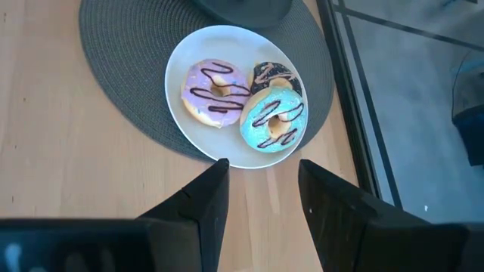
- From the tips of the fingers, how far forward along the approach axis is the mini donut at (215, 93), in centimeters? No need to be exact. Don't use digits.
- Nineteen centimetres
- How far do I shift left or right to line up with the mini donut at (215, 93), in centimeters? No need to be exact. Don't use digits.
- Left four centimetres
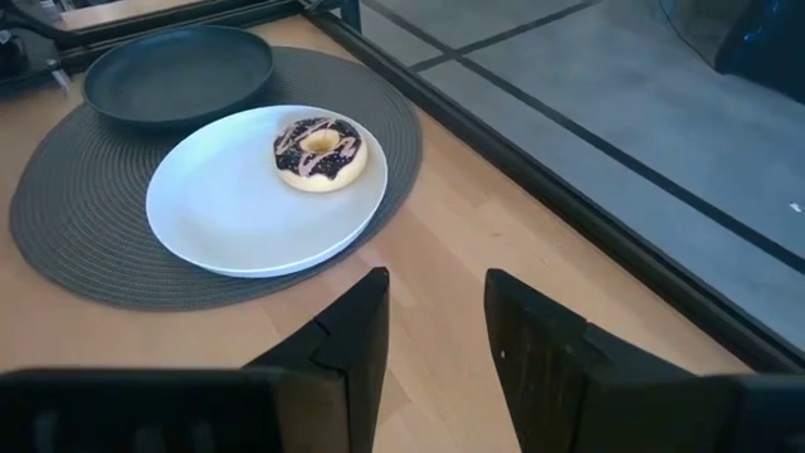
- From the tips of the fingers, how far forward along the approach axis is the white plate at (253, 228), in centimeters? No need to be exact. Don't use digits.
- Twenty-one centimetres
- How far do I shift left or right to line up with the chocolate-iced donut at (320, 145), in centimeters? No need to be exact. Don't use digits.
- Left nine centimetres
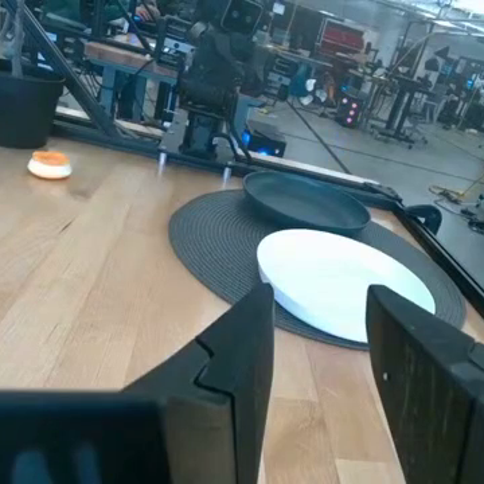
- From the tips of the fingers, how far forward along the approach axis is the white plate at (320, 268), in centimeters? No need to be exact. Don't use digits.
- Thirty-six centimetres
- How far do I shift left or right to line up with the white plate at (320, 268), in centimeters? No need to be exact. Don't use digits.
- Right four centimetres
